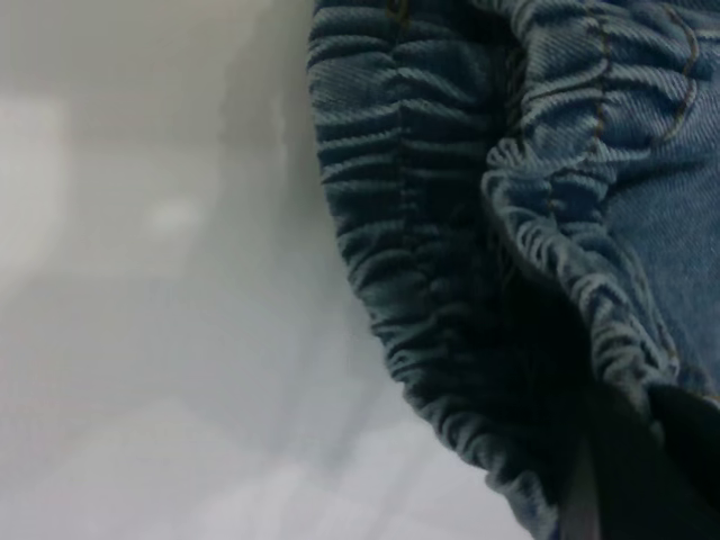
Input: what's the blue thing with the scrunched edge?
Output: It's a denim garment with a gathered elastic waistband.
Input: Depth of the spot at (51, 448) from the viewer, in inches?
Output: 6.8 inches
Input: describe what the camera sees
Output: A close-up of a blue denim garment with a gathered elastic waistband, lying on a shiny pale surface with soft reflections.
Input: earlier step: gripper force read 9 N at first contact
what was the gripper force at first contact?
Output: 9 N
